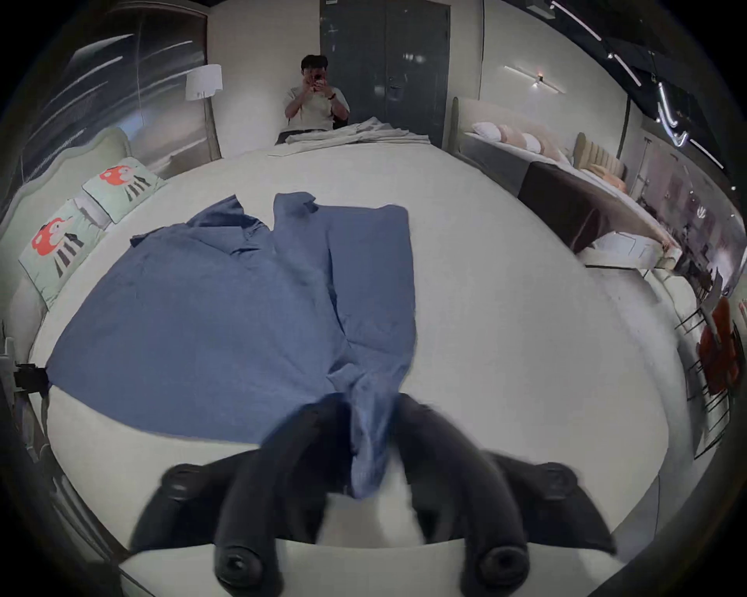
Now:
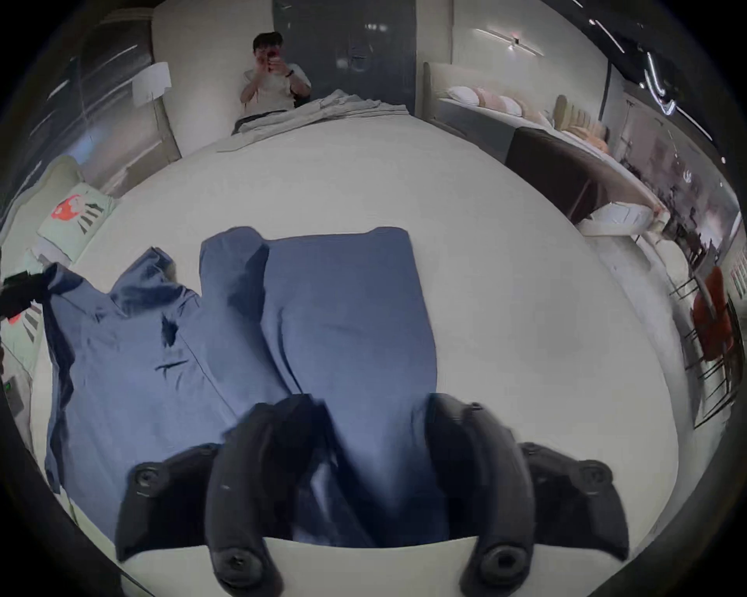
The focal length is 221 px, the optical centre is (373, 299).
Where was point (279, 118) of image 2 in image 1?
[321, 135]
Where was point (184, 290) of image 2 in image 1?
[258, 222]
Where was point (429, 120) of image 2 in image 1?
[453, 152]
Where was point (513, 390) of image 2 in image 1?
[462, 285]
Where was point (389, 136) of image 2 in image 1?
[408, 159]
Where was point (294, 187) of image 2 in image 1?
[334, 182]
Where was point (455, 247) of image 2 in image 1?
[435, 219]
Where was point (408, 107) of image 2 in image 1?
[432, 138]
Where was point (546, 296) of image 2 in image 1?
[498, 250]
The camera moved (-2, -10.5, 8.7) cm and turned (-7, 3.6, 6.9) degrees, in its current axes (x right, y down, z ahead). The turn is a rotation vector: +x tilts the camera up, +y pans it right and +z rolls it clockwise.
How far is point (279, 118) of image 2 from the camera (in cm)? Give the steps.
Match in image 1: (321, 135)
Lens distortion: too large to triangulate
Depth by eye ≈ 58.1 cm
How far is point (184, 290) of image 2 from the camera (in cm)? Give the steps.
Match in image 1: (258, 222)
Lens distortion: too large to triangulate
Depth by eye ≈ 15.1 cm
